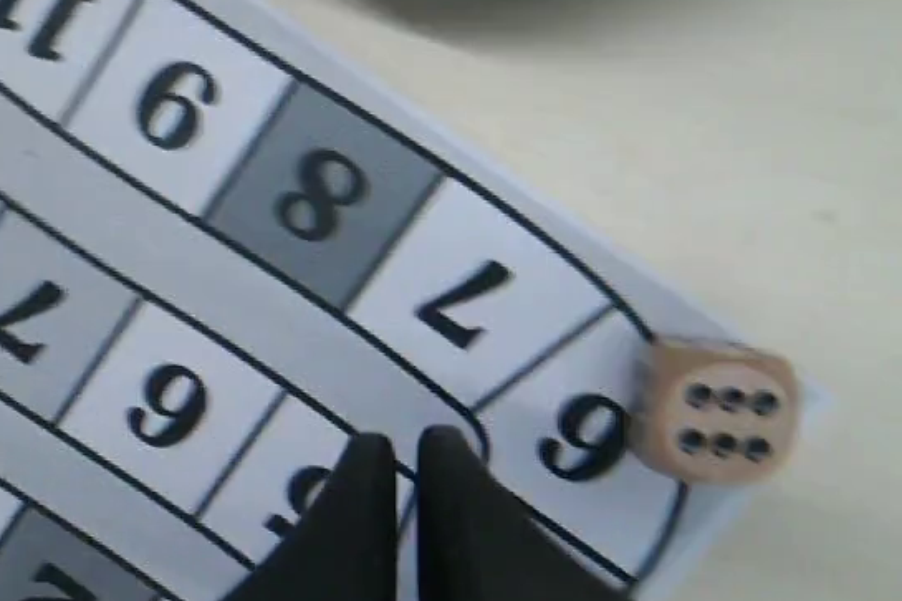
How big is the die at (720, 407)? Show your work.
True span ~ 2.9 cm
Endpoints: (704, 482), (733, 347)
Span in pixels = sqrt((733 - 704)**2 + (482 - 347)**2) = 138 px
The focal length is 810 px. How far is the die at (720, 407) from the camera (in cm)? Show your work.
Distance = focal length * true span / span in pixels = 810 * 2.9 / 138 = 17.0 cm
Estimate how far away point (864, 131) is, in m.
0.191
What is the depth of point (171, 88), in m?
0.212
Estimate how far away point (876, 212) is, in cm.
19.2
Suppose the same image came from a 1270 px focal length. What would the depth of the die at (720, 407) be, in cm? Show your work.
Distance = focal length * true span / span in pixels = 1270 * 2.9 / 138 = 26.7 cm
